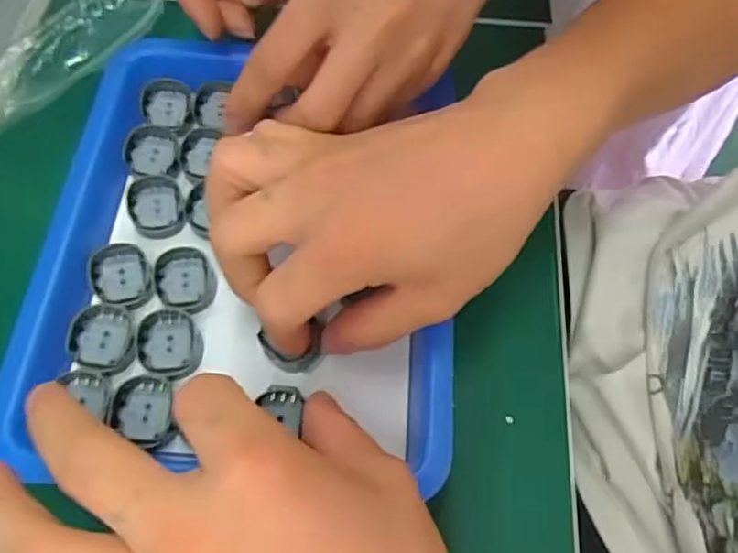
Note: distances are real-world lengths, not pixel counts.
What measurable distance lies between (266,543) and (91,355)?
0.140 metres

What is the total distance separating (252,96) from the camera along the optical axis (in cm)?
24.2

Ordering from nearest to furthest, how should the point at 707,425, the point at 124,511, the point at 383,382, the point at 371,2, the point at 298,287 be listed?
the point at 124,511
the point at 298,287
the point at 371,2
the point at 383,382
the point at 707,425

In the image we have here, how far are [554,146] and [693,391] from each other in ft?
0.568

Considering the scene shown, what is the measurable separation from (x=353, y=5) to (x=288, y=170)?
0.067m

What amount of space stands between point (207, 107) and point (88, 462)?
197 mm

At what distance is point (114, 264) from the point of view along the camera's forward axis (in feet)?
0.864

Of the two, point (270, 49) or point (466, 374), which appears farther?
point (466, 374)

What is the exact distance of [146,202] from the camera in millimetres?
279

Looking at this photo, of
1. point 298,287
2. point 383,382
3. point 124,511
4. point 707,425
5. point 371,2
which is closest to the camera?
point 124,511

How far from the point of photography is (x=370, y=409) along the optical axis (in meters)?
0.247

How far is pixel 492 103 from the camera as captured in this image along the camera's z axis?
21.2cm

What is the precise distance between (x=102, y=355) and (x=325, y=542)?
0.475 ft

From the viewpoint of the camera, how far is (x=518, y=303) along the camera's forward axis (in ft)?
0.840

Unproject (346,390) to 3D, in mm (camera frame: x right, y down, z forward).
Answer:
(-10, 49, 253)

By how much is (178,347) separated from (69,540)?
4.03 inches

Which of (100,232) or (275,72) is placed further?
(100,232)

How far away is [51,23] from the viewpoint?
325 mm

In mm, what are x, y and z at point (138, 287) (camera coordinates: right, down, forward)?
(-102, 5, 262)

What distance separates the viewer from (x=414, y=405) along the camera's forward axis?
24.2cm

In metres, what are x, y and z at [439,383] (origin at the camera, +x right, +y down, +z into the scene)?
(0.029, 0.043, 0.237)

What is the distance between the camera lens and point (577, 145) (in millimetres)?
205

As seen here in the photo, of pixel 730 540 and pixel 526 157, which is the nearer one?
pixel 526 157
